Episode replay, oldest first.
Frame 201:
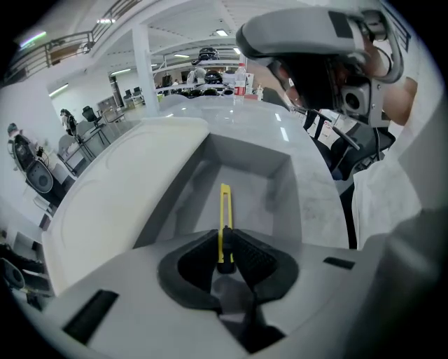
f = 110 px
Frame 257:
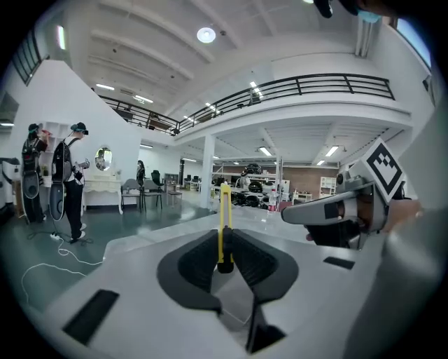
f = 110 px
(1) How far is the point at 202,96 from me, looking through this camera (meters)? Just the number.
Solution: 4.456
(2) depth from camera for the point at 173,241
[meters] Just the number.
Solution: 0.396
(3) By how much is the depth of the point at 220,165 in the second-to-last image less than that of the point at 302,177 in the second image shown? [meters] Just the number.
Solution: 4.452
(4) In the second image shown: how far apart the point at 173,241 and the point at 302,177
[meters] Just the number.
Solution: 5.997
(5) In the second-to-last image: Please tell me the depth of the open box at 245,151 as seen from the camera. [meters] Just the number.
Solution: 0.151
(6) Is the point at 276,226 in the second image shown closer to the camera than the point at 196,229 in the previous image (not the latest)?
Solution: no
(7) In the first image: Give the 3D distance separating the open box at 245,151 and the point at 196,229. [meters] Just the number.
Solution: 0.126
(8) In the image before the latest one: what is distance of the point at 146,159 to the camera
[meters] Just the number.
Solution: 0.103
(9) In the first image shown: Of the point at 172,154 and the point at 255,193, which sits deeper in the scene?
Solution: point at 255,193
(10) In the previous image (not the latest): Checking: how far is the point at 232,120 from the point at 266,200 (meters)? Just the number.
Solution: 0.318
